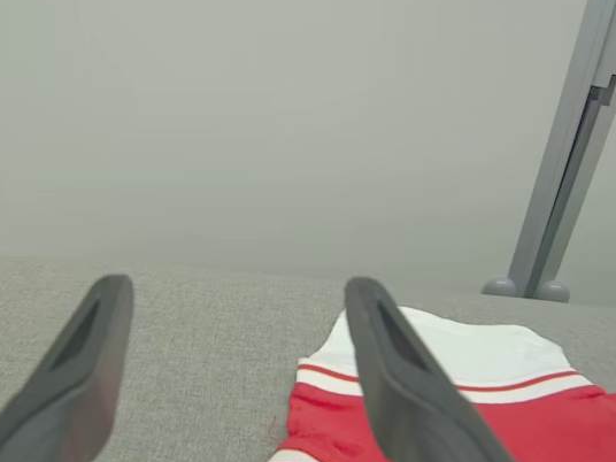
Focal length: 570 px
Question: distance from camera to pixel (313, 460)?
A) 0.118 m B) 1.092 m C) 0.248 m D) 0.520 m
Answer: C

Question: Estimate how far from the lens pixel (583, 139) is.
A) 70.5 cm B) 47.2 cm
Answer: A

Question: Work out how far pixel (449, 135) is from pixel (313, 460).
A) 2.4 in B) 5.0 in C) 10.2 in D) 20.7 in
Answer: D

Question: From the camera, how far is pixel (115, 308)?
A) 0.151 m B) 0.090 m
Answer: B

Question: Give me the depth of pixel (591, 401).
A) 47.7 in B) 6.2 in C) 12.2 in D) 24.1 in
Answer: C

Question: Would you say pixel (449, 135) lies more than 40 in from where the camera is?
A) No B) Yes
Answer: A

